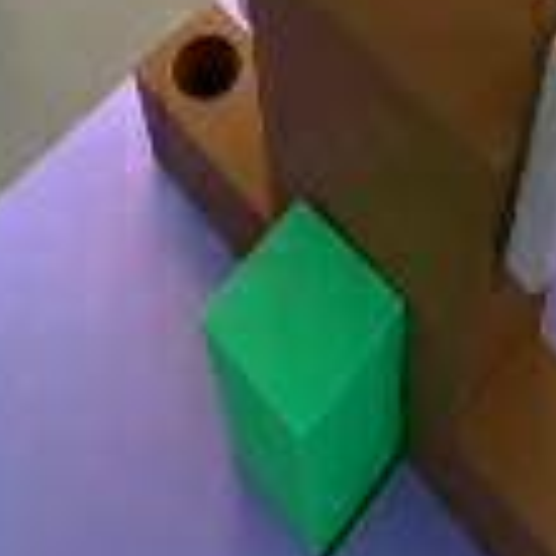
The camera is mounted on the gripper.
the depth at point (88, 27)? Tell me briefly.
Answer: The estimated depth of point (88, 27) from the camera is 35.3 centimetres.
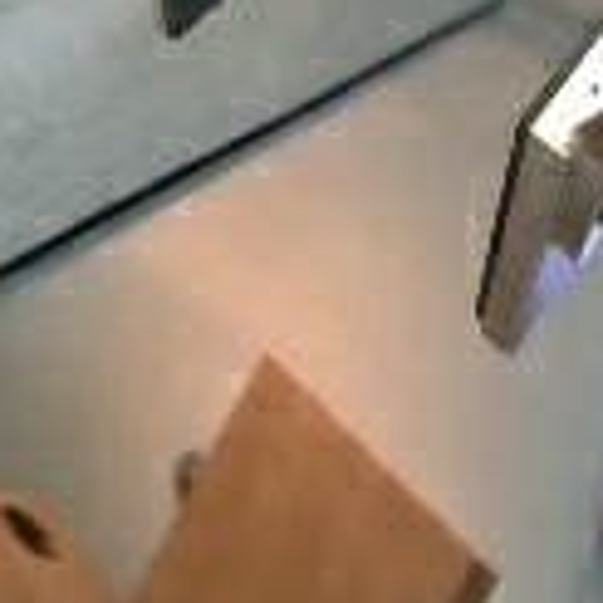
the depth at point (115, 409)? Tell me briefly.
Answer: The estimated depth of point (115, 409) from the camera is 29.4 centimetres.
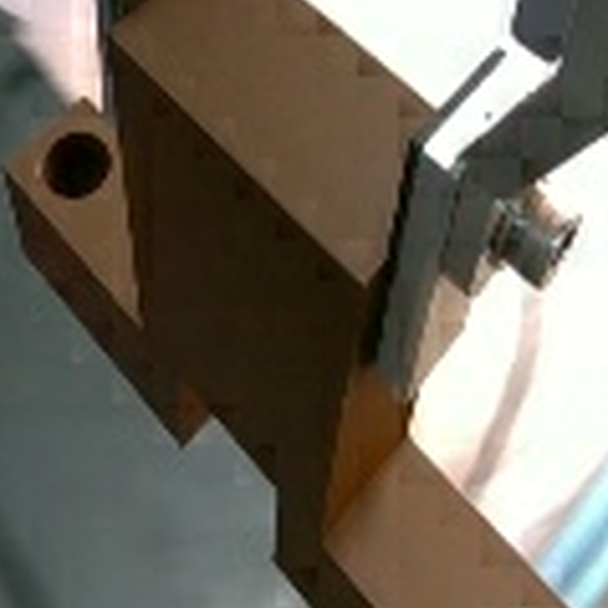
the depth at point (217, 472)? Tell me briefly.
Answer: The estimated depth of point (217, 472) from the camera is 51.5 centimetres.
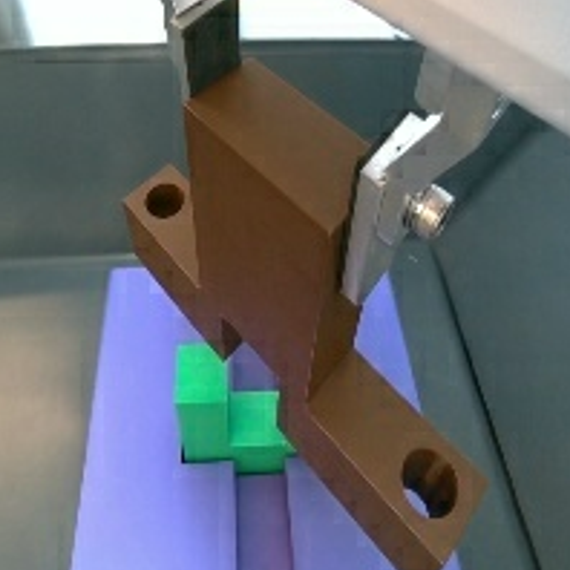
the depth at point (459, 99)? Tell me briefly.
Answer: The estimated depth of point (459, 99) from the camera is 9.5 centimetres.
